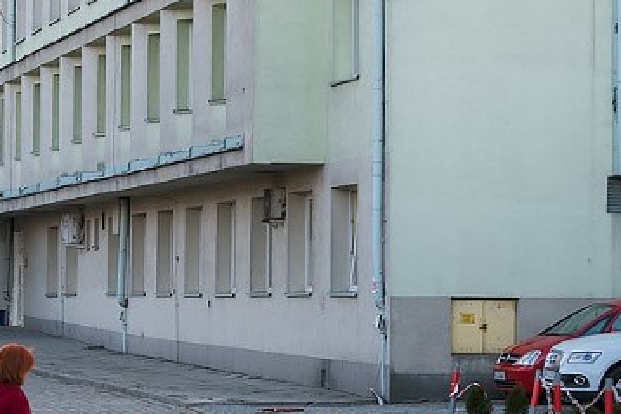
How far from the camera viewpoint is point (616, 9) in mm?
32738

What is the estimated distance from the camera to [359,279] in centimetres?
3248

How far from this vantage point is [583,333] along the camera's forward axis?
2924 centimetres

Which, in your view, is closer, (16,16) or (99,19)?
(99,19)

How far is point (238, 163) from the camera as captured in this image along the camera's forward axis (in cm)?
3484

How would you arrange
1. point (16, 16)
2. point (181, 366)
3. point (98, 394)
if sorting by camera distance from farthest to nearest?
1. point (16, 16)
2. point (181, 366)
3. point (98, 394)

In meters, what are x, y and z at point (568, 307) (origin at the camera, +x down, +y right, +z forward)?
(1.44, 3.69, 32.35)

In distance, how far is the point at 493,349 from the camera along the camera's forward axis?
31985 mm

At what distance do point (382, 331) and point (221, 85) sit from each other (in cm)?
765

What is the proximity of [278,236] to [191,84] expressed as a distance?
136 inches

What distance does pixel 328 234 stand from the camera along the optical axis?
112ft

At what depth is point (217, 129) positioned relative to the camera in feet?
123

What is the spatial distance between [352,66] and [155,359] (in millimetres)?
11577

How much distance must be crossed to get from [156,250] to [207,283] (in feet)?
12.5

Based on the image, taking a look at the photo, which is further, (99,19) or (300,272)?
(99,19)

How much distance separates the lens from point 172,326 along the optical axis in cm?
4341

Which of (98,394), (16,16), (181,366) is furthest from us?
(16,16)

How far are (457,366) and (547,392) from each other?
13.9 feet

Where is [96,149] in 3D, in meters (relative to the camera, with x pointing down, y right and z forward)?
(-1.19, -4.44, 46.94)

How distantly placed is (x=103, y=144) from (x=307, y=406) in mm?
17134

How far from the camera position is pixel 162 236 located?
44.6m

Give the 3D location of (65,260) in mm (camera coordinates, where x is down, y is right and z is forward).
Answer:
(1276, -5823, 53742)

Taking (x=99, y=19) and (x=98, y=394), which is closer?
(x=98, y=394)
